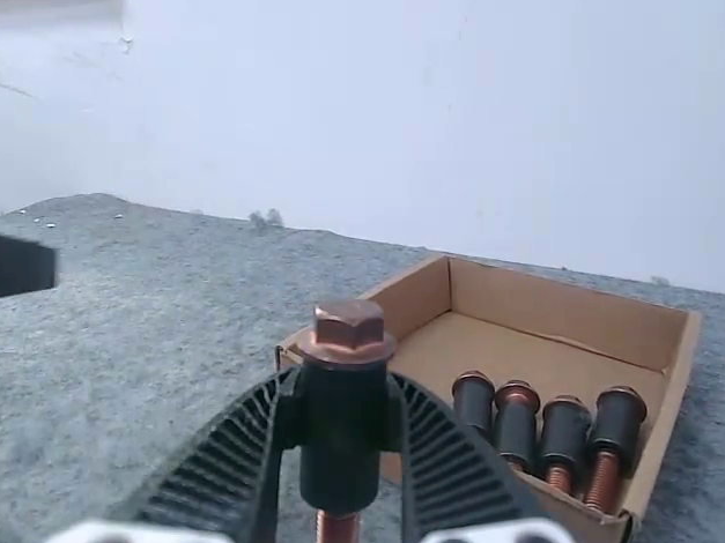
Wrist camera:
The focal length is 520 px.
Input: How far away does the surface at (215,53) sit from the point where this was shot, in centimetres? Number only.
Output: 52.5
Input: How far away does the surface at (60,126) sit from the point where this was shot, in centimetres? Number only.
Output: 66.3
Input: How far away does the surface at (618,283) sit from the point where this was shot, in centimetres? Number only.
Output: 41.4
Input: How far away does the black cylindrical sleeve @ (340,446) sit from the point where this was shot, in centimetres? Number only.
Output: 11.1
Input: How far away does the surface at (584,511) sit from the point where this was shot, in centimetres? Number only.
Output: 16.1
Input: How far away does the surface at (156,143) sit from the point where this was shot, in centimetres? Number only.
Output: 60.1
